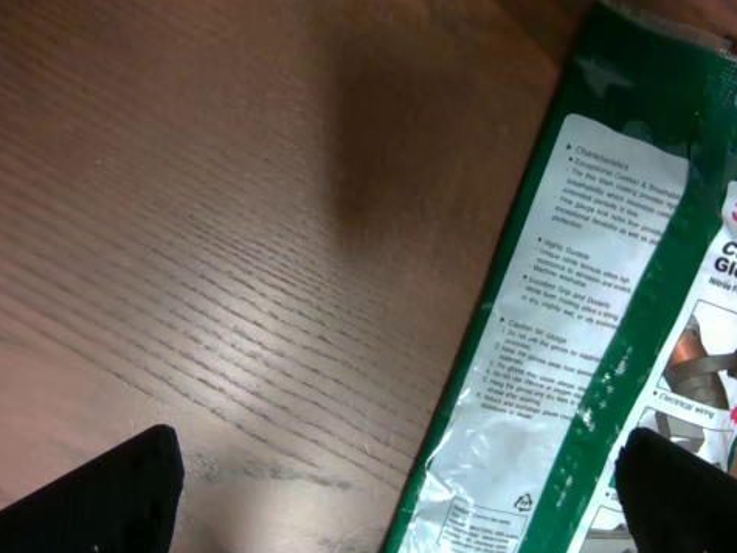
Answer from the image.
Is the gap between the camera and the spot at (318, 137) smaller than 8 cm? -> no
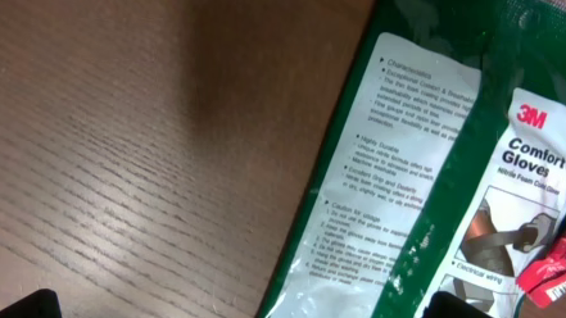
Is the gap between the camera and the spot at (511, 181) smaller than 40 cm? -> yes
